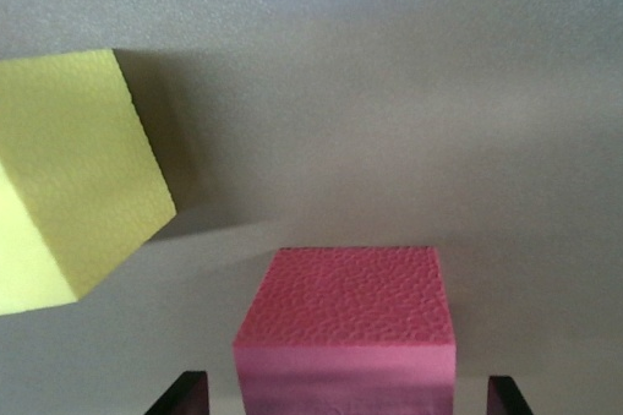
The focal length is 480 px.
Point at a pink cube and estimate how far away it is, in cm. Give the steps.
Pixel: (345, 344)
Edge pixels: (238, 372), (454, 372)
Span in pixels = 454 - 238 = 216 px
True span ≈ 5.9 cm
Depth = focal length * true span / span in pixels = 480 * 5.9 / 216 = 13.1 cm
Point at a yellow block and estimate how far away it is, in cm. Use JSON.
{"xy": [76, 194], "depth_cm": 12.8}
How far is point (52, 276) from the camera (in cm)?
11.8
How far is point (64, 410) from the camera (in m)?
0.218
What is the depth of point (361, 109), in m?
0.158
